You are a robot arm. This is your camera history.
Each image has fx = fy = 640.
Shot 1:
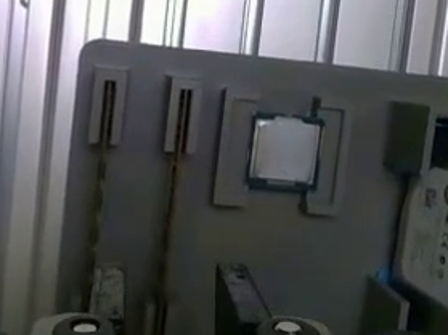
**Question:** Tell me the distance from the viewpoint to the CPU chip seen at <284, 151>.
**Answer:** about 32.1 cm

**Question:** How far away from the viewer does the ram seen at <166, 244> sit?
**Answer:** about 32.4 cm

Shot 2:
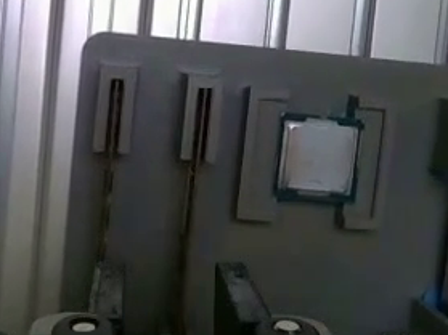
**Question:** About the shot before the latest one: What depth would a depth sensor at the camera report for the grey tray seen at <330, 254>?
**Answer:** about 34.5 cm

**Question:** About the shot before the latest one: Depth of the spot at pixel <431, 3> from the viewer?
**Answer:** about 34.1 cm

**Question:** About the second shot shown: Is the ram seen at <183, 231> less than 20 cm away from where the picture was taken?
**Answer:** no

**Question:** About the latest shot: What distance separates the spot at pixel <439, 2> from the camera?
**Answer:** about 29.8 cm

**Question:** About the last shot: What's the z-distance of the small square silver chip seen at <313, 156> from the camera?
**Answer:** about 28.1 cm

